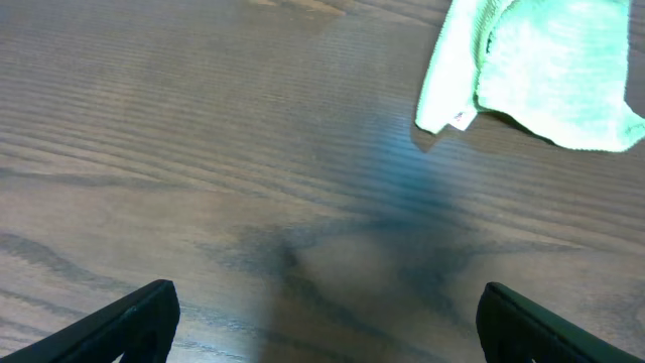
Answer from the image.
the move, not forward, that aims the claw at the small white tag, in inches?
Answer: 4.1in to the right, 0.4in up
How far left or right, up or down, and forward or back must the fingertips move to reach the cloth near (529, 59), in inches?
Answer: 6.4in to the right, 1.8in up, 8.0in forward
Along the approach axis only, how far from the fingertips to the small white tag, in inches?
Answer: about 6.5in
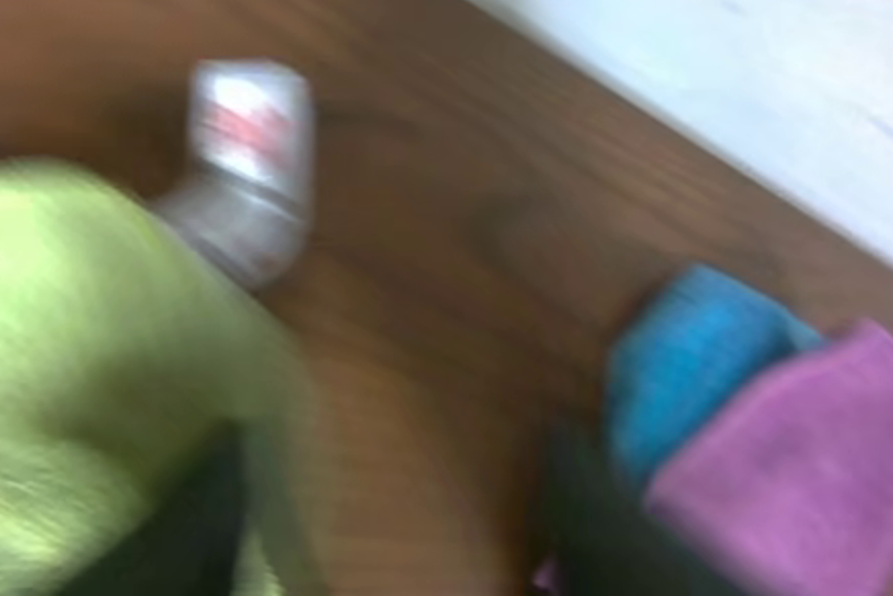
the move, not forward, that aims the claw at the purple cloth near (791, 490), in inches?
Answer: 6.1in to the right, 5.0in down
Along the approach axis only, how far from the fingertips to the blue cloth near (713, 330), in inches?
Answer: about 6.7in
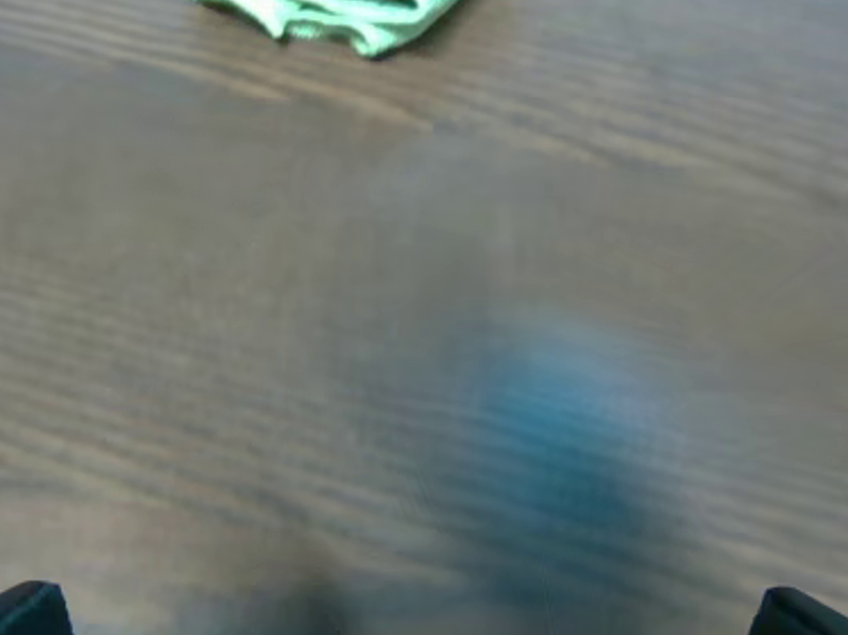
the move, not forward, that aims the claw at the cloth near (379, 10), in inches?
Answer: 0.4in to the left, 2.7in up
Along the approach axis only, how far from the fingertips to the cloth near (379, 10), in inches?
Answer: about 10.5in
